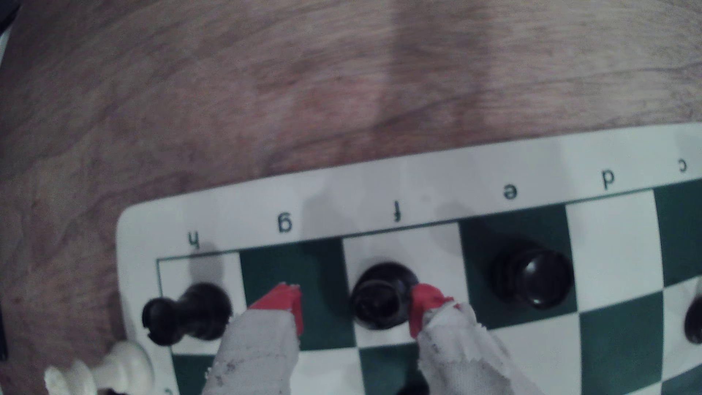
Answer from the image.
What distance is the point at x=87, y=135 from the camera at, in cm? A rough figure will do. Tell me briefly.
The estimated depth of the point at x=87, y=135 from the camera is 17 cm.
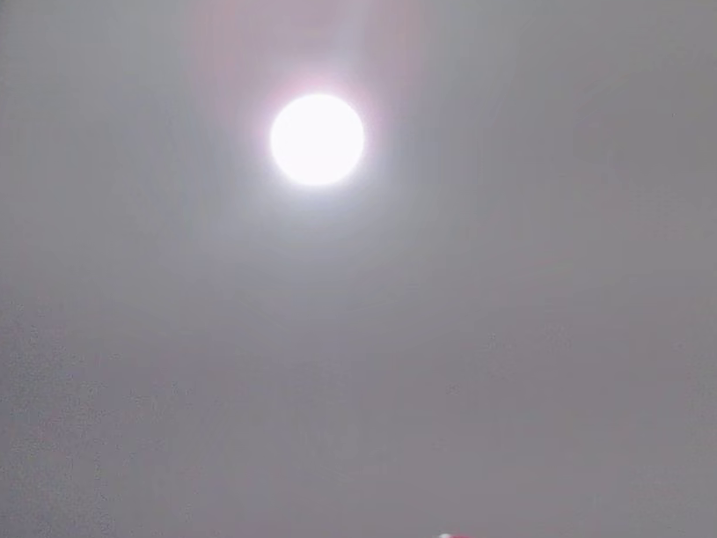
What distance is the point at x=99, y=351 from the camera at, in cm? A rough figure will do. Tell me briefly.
The estimated depth of the point at x=99, y=351 from the camera is 88 cm.
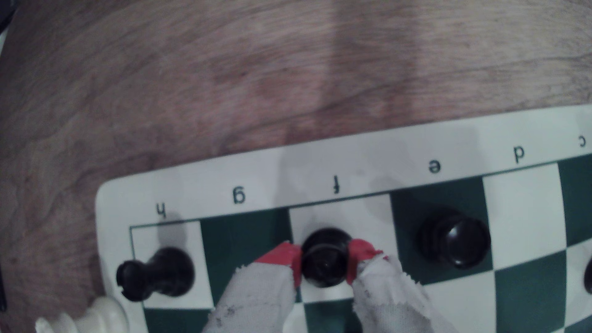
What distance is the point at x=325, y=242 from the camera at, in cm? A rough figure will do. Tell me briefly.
The estimated depth of the point at x=325, y=242 from the camera is 13 cm.
